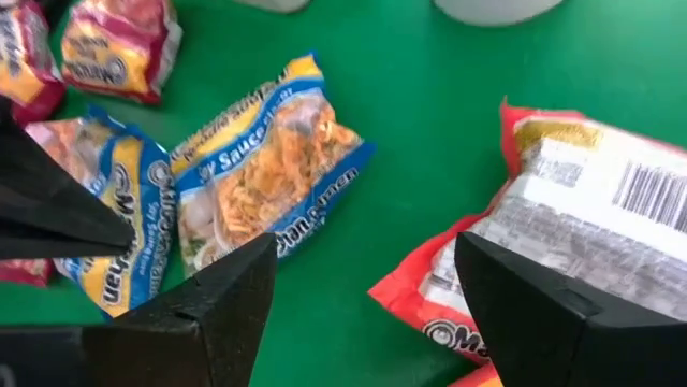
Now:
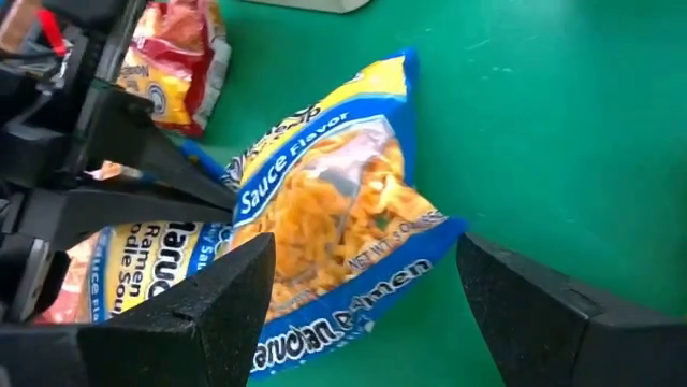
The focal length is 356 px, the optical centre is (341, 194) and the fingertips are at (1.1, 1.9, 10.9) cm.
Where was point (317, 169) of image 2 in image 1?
[284, 124]
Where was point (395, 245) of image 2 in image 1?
[338, 160]
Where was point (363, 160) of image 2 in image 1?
[311, 114]
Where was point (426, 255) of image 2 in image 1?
[355, 165]
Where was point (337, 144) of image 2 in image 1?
[292, 108]
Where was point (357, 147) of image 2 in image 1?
[306, 108]
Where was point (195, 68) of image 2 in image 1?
[152, 45]
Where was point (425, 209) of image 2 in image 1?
[352, 136]
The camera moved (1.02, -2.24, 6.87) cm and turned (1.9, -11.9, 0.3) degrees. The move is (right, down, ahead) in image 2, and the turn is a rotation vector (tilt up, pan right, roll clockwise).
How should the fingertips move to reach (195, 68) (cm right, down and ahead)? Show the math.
Match in image 1: (152, 45)
Lens distortion: small
Without the rotation = (152, 45) rotated by (-1.9, 11.9, -0.3) degrees = (240, 71)
Parallax in x = 240 - 195 = 45 px
Pixels from centre = 240 - 341 = -101 px
Depth = (focal length * move right - pixels from centre * move ahead) / parallax = (356 * 1.02 - (-101) * 6.87) / 45 = (363.12 - (-693.87)) / 45 = 1056.99 / 45 = 23.5 cm
Right of the camera ~ -9.8 cm
Down from the camera ~ -8.5 cm
From the fingertips = (right, down, depth) - fingertips = (-9.8, -8.5, 23.5) - (1.1, 1.9, 10.9) = (-10.9, -10.4, 12.6) cm
Between the fingers? no
